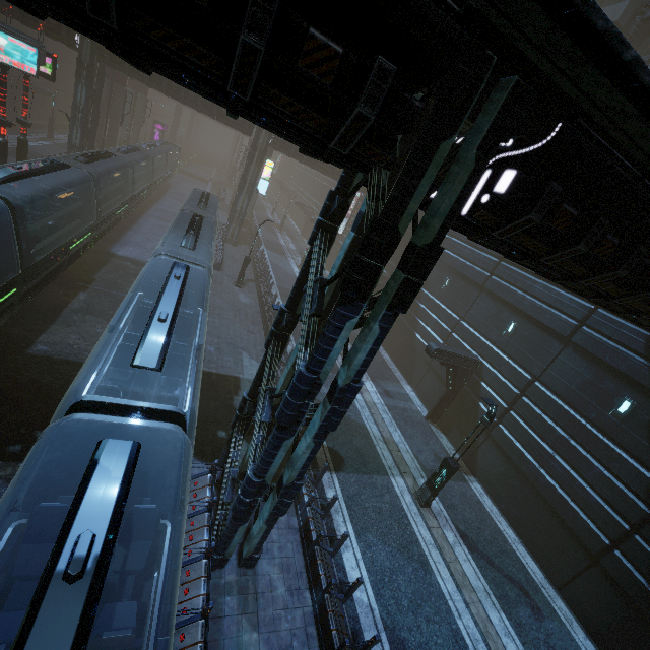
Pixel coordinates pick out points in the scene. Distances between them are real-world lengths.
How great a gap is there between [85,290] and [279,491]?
57.6ft

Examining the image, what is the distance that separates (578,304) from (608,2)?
32.3 m

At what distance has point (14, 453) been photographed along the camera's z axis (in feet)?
32.8

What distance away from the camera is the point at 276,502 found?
7805 mm

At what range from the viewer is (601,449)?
12.6m

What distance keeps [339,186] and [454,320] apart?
16253mm

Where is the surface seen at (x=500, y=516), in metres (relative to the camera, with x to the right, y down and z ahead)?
(8.26, 9.03, 15.33)

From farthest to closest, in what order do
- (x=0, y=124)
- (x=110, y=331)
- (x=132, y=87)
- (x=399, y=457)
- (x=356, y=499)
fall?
(x=132, y=87) > (x=0, y=124) > (x=399, y=457) > (x=356, y=499) > (x=110, y=331)

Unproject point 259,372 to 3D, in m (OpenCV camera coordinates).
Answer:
(-1.82, 1.31, 9.02)

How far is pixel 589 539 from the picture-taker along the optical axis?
12297 mm

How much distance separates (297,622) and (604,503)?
11.9m

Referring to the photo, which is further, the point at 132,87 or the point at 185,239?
the point at 132,87

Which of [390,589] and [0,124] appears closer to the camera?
[390,589]

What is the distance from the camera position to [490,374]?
698 inches

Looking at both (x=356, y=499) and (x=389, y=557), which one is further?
(x=356, y=499)

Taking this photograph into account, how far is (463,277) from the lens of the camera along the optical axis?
70.4 ft

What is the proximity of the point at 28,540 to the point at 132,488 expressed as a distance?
6.20ft

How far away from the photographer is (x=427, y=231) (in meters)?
5.20

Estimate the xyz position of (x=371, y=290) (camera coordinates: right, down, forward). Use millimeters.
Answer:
(778, -573, 5473)

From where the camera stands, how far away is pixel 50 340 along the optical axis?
14.3 m

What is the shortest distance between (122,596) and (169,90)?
3292 cm

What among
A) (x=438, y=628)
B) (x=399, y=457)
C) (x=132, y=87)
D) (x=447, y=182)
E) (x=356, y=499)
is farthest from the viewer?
(x=132, y=87)

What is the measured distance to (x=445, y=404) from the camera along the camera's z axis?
1955 cm
